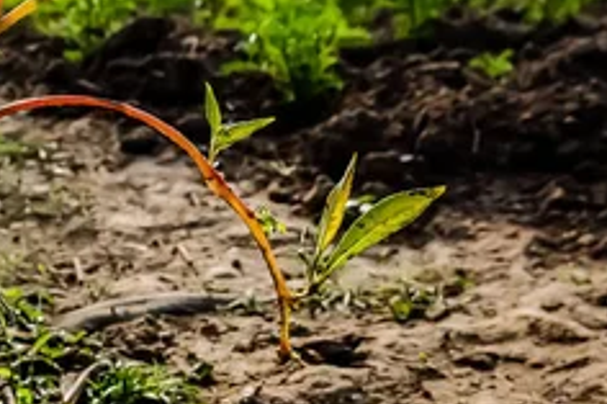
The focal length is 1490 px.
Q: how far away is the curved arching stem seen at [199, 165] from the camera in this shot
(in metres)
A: 0.479
